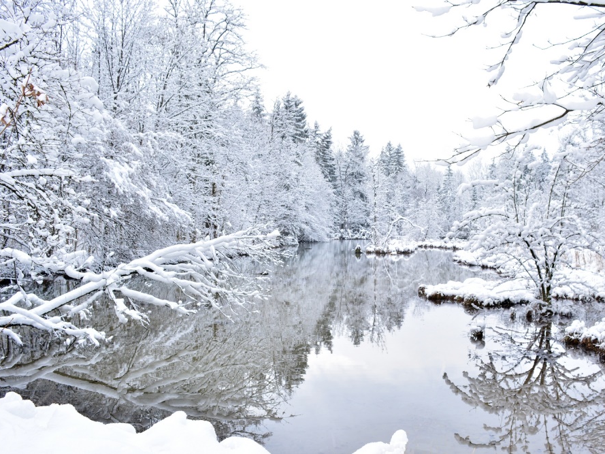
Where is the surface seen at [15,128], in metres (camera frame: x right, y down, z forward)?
(-3.18, -1.09, 4.41)

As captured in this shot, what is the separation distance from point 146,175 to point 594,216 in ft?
42.8

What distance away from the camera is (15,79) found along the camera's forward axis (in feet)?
13.0

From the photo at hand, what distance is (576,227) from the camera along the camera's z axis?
9961 mm

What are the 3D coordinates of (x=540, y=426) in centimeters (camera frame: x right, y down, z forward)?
(316, 265, 516)

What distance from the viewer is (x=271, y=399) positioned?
5.98m

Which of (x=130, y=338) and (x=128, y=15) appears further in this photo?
(x=128, y=15)

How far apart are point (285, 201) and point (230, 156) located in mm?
11553

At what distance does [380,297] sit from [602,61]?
11.5 meters

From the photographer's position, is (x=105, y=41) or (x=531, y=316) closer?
(x=531, y=316)

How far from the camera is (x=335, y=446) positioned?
462 centimetres

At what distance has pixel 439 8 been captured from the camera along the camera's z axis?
2.37 metres

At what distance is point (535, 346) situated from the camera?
8286 millimetres

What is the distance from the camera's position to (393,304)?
500 inches

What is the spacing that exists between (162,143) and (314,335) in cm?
779

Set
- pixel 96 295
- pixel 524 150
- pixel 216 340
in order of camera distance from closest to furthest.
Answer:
pixel 524 150
pixel 96 295
pixel 216 340

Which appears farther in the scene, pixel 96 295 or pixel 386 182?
pixel 386 182

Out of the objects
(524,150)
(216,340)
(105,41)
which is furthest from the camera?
(105,41)

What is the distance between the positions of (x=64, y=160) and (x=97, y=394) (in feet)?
16.8

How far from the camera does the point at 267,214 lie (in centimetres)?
2394

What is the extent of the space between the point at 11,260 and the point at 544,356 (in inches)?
367

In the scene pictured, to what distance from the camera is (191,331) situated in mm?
9225

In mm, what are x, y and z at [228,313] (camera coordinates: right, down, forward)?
(-2117, 2469, 11272)
